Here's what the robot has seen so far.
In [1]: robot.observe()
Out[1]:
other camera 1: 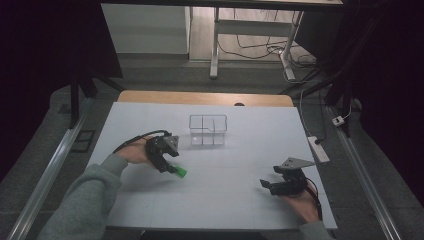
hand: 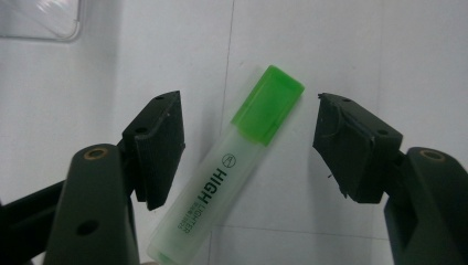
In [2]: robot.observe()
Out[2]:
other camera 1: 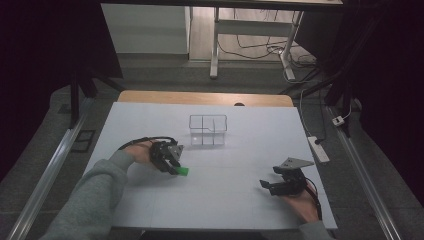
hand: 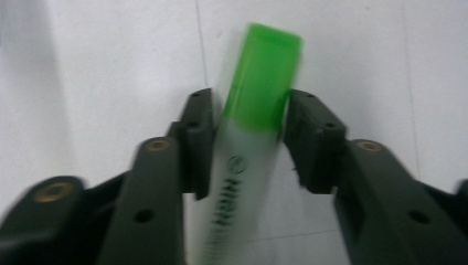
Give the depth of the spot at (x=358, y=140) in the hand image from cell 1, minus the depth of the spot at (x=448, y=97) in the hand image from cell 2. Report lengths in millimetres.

-27

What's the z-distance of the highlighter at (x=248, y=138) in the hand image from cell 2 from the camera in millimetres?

97

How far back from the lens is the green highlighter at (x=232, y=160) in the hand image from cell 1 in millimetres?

126

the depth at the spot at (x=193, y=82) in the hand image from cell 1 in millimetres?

142

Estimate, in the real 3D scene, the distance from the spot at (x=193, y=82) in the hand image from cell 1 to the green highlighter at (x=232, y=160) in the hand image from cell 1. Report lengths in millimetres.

53

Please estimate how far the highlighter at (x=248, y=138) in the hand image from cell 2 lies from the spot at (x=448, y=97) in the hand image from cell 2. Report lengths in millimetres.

95

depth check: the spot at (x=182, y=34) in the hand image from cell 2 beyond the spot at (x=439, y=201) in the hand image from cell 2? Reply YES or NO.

YES

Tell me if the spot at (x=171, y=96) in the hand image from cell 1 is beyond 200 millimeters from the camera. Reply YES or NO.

NO

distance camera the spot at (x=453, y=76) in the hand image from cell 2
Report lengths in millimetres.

109

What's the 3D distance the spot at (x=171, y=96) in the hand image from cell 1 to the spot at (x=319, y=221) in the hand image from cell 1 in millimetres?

107

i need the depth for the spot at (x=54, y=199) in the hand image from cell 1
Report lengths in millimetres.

70

